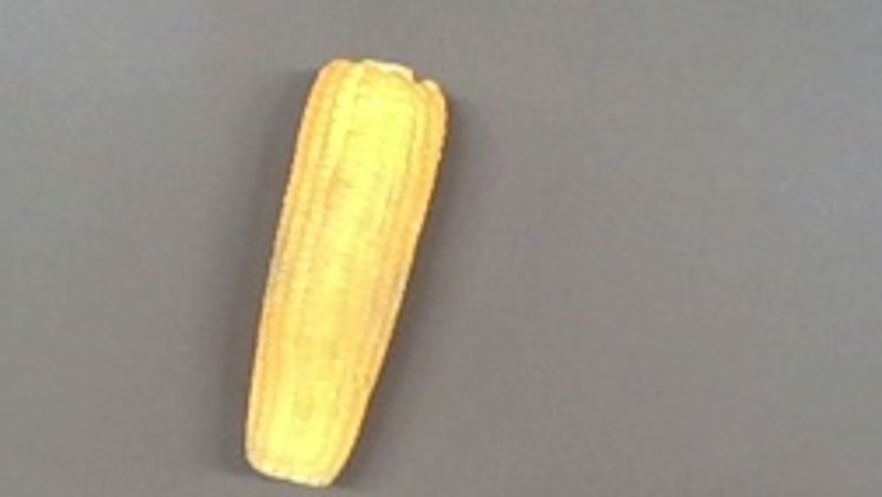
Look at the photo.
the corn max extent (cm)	15.2
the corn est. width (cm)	4.7
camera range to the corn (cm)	47.0
